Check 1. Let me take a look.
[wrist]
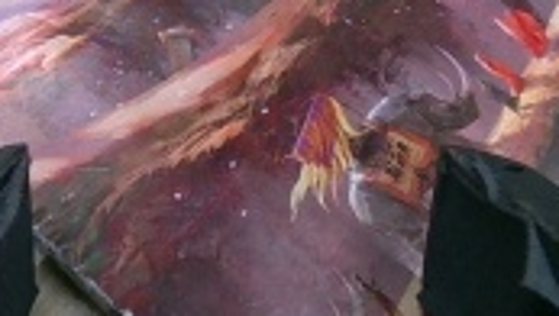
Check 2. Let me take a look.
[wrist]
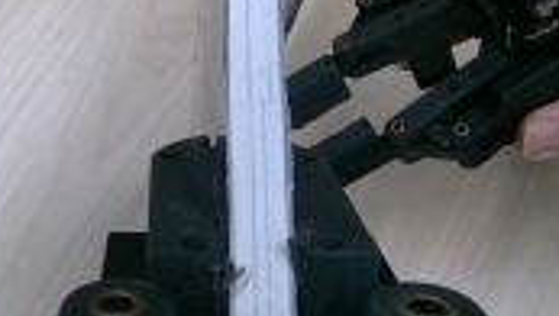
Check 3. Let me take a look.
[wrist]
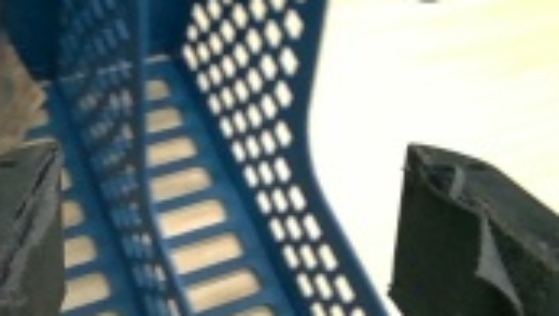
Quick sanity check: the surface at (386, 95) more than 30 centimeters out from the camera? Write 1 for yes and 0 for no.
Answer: 1
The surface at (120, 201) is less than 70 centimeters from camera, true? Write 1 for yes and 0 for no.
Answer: 1
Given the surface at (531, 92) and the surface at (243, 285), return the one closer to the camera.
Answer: the surface at (243, 285)
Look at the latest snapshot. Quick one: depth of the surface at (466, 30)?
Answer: 57.0 centimeters
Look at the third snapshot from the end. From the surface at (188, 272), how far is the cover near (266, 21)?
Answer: 5.2 centimeters
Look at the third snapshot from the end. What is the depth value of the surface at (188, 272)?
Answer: 10.6 centimeters
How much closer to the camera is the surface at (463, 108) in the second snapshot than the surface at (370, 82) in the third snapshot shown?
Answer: 25.4 centimeters
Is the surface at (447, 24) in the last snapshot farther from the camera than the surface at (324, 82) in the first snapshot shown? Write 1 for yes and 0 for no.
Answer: 1
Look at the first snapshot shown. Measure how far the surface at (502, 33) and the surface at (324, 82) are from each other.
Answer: 3.9 centimeters
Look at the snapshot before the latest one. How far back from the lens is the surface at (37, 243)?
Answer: 32.3 centimeters
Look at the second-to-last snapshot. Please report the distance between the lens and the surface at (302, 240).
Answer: 8.4 centimeters
